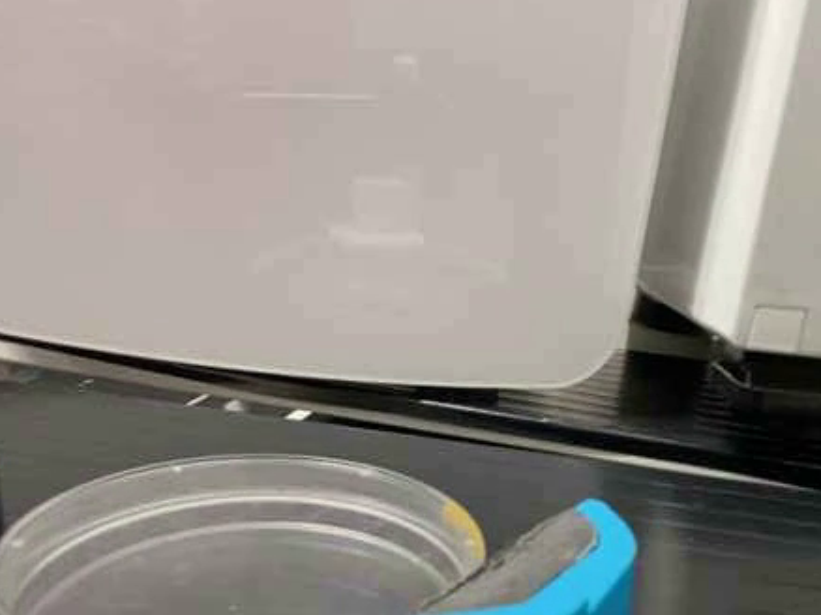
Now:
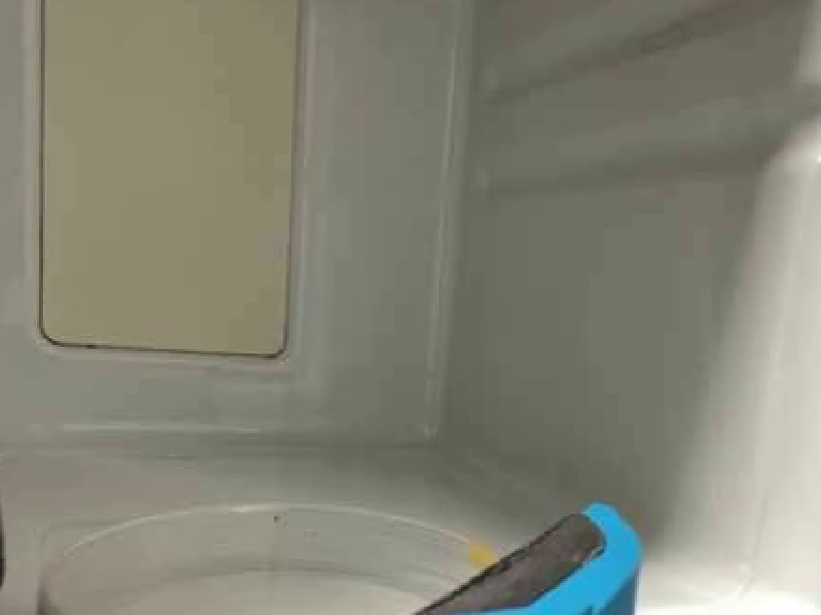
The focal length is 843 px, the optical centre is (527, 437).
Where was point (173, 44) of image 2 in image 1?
out of view
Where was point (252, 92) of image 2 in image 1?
out of view
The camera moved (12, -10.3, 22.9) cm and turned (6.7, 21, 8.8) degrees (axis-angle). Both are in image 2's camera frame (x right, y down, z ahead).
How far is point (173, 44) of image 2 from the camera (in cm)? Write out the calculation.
In image 1: out of view, so can't triangulate
Estimated depth ≈ 34.6 cm
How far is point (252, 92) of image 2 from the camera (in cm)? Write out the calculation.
In image 1: out of view, so can't triangulate
Estimated depth ≈ 36.5 cm
